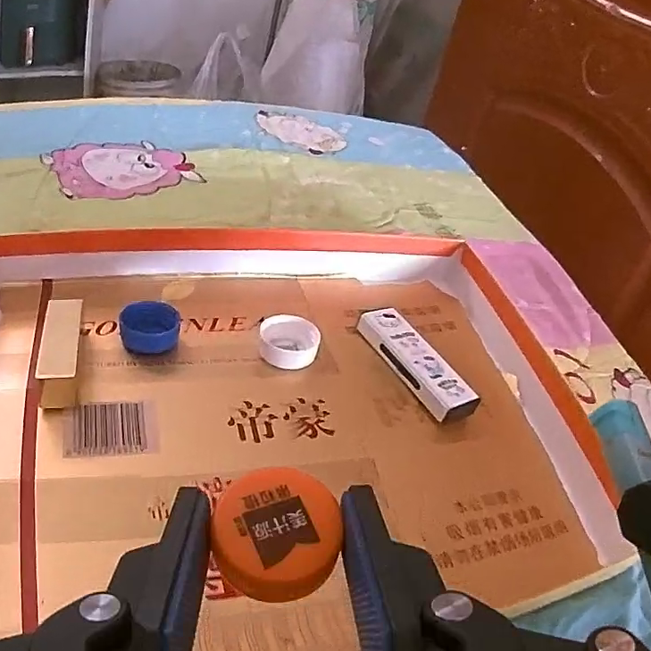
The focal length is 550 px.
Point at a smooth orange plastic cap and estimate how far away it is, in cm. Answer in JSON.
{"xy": [275, 528], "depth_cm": 11.4}
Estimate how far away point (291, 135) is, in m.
0.507
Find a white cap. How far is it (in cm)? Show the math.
Pixel: (290, 338)
Edge pixels: (259, 342), (320, 342)
Size in pixels = 320 - 259 = 61 px
Actual size ≈ 3.1 cm
Distance = focal length * actual size / size in pixels = 550 * 3.1 / 61 = 28.0 cm
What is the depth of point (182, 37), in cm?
170.3
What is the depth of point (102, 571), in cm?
18.6
